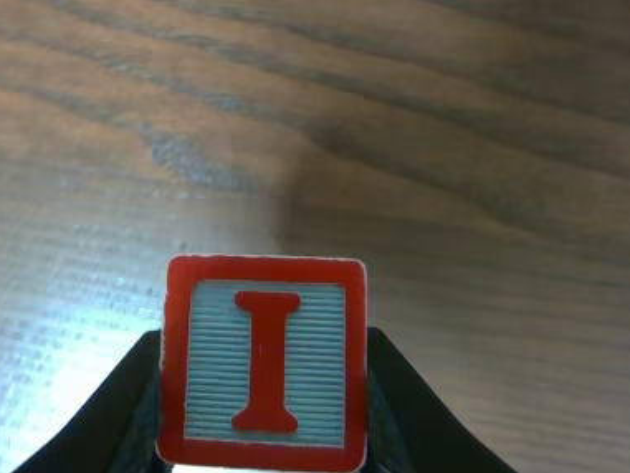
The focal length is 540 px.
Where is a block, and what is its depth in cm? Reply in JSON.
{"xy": [263, 402], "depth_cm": 7.6}
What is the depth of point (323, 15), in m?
0.149
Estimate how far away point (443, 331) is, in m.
0.144
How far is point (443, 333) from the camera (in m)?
0.144
